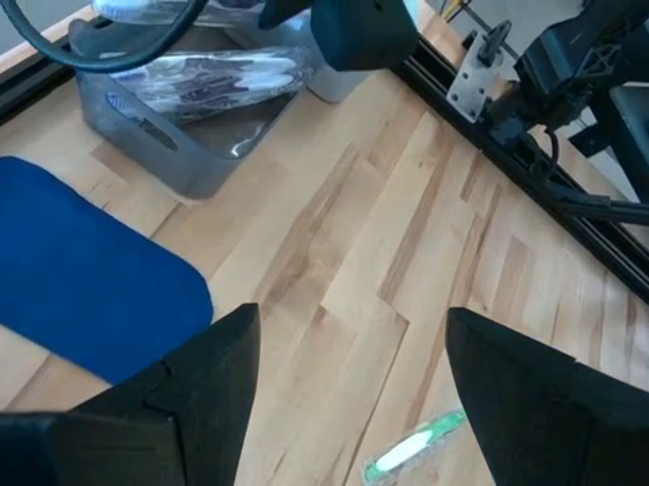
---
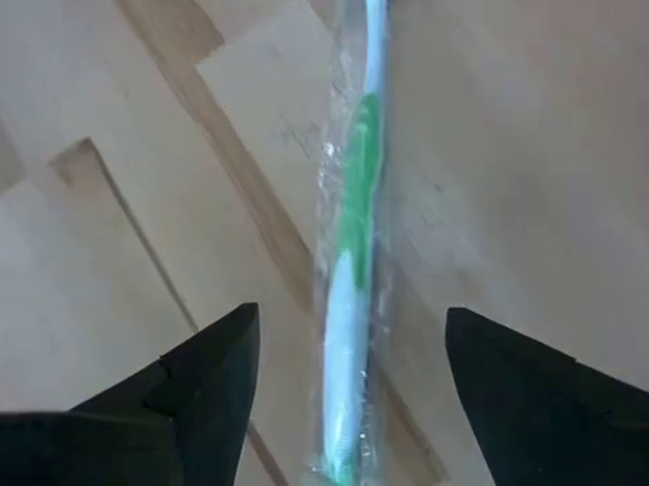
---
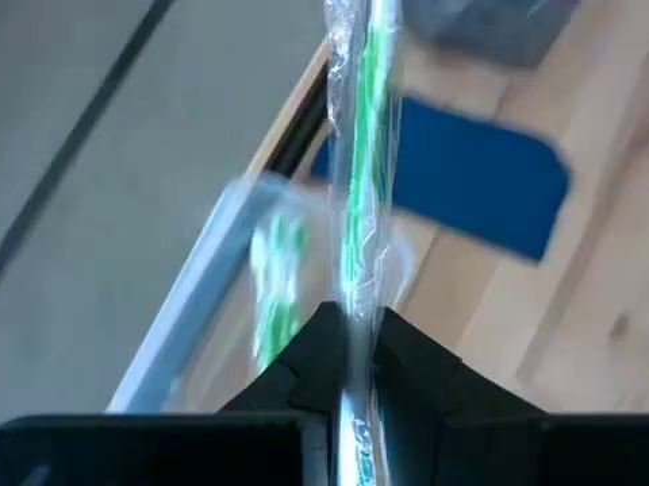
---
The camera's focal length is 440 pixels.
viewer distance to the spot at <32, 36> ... 64.1 in
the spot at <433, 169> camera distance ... 14.2 in
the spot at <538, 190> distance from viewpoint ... 13.5 in
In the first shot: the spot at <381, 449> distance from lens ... 14.1 in
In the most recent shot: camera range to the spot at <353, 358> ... 3.9 in
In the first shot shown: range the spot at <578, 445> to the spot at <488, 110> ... 22.0 in
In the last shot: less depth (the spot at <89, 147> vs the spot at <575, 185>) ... the spot at <575, 185>
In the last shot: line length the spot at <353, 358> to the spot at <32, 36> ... 81.2 in
